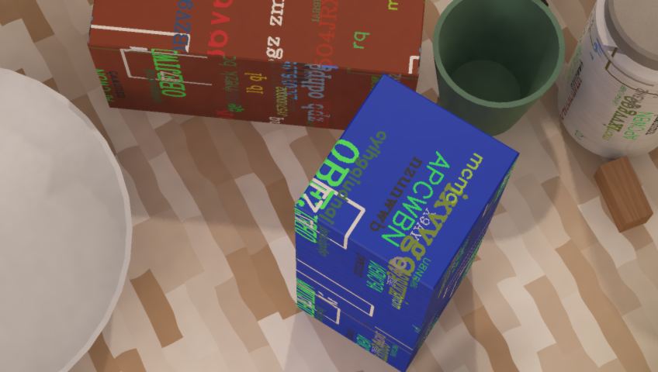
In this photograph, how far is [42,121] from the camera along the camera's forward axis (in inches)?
32.42

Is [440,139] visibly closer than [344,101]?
Yes

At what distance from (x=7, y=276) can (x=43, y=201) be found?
46 mm

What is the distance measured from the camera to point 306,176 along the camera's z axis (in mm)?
845

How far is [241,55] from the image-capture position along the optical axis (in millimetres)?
765

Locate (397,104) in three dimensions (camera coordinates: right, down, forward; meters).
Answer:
(0.029, -0.035, 0.650)

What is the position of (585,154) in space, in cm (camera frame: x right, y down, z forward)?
(14.4, -1.8, 85.2)

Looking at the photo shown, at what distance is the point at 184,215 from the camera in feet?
2.75

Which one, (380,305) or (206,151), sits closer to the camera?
(380,305)

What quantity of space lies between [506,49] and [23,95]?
26.7cm

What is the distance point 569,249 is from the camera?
83.5cm

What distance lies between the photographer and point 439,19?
79.2cm

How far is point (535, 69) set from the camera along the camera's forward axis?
2.724 feet

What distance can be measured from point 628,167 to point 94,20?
299 millimetres

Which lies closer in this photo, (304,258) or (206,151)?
(304,258)

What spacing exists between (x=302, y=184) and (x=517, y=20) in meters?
0.15

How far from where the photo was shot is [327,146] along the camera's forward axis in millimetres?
851
